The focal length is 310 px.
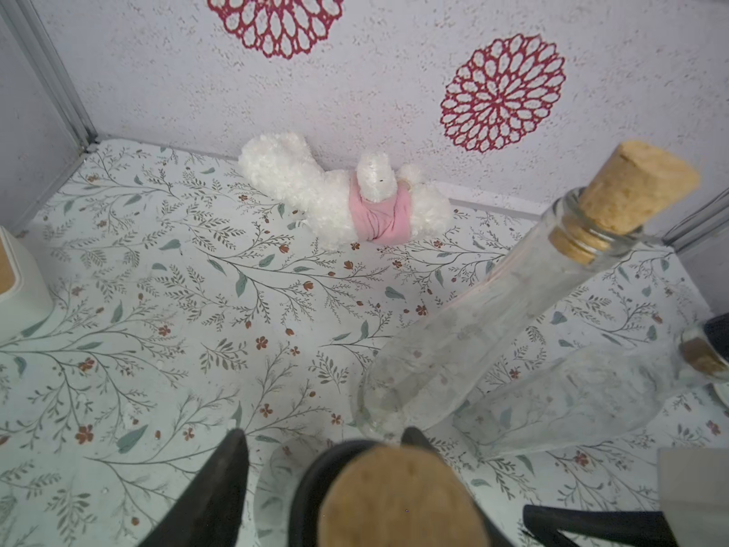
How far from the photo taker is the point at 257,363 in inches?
14.71

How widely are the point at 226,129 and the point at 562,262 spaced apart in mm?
596

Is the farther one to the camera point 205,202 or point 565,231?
point 205,202

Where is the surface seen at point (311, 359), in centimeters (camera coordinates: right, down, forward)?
(-7.1, 10.4, 39.0)

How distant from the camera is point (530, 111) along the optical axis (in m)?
0.532

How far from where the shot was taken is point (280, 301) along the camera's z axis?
1.385 ft

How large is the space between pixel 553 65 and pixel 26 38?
80.4 cm

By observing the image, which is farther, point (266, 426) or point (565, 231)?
point (266, 426)

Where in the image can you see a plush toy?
(338, 199)

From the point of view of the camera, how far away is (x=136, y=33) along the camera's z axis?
16.82 inches

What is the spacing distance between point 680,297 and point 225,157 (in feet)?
2.709

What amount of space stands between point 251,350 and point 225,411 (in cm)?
7.2

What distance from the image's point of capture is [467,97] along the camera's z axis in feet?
1.679

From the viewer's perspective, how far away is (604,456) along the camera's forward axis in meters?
0.408

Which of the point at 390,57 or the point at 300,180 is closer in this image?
the point at 300,180

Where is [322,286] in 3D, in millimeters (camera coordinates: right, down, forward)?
(-65, 18, 450)

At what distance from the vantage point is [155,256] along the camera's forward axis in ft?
1.372

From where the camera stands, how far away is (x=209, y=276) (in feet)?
1.379

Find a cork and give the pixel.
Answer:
[393, 497]
